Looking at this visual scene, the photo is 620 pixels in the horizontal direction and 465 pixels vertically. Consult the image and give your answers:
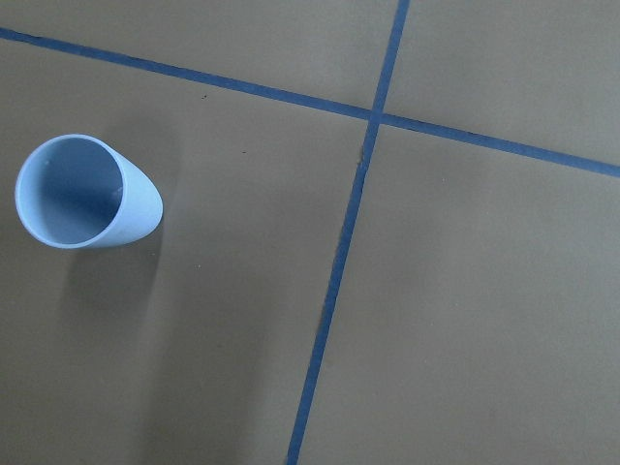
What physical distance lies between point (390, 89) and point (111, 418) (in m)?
0.39

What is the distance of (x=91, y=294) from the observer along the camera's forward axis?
40.4cm

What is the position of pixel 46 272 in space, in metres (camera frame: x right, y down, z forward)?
(-0.241, 0.038, 0.407)

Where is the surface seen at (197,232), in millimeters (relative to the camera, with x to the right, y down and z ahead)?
(-103, 1, 406)

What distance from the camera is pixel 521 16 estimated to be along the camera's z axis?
0.41m

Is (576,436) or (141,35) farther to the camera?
(141,35)

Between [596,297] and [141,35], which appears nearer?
[596,297]

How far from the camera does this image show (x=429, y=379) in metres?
0.39

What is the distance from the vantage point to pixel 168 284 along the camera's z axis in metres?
0.40

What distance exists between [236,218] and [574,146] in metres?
0.31

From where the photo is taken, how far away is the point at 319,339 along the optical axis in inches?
15.54

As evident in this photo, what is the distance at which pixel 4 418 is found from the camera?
1.302 feet

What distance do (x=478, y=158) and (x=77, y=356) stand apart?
0.40 metres

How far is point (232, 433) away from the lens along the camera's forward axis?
39.1 cm

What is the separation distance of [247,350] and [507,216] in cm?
25.9

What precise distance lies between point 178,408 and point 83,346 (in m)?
0.10

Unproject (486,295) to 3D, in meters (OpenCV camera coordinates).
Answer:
(0.154, 0.057, 0.393)

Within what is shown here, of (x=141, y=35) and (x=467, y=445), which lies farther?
(x=141, y=35)

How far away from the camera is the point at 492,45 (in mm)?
411

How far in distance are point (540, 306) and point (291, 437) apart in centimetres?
24.5

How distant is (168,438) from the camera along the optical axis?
1.286ft
